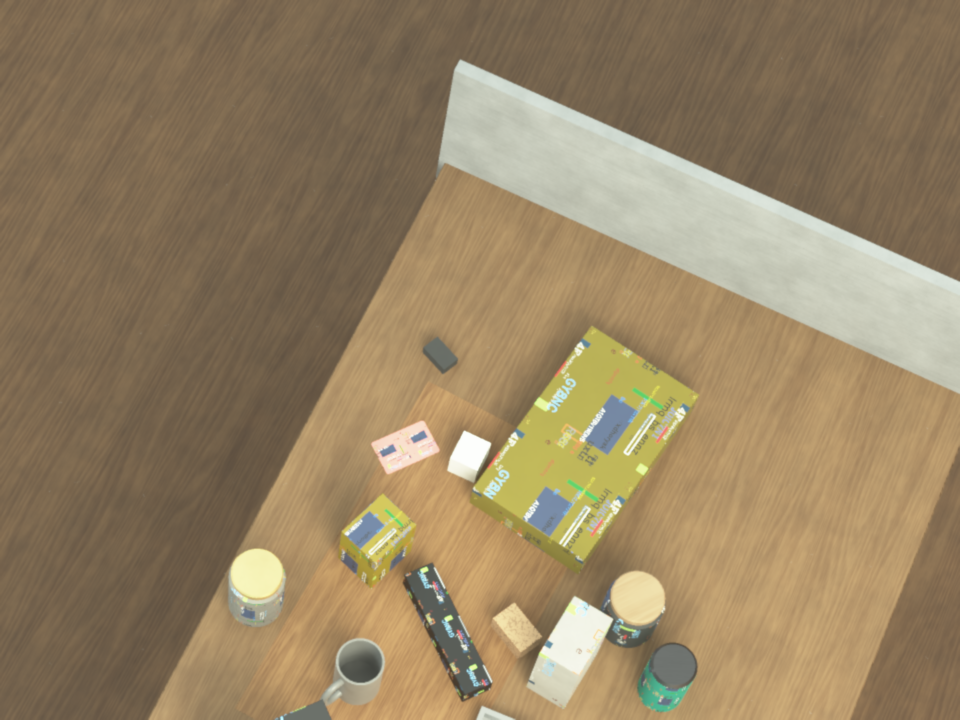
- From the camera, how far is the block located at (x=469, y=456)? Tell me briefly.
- It's about 11.8 feet away.
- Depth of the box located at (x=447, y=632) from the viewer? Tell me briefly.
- 11.4 feet from the camera.
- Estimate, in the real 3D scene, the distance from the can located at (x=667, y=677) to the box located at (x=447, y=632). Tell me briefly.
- Close to 1.0 feet.
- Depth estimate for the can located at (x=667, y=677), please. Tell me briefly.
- 11.2 feet or so.
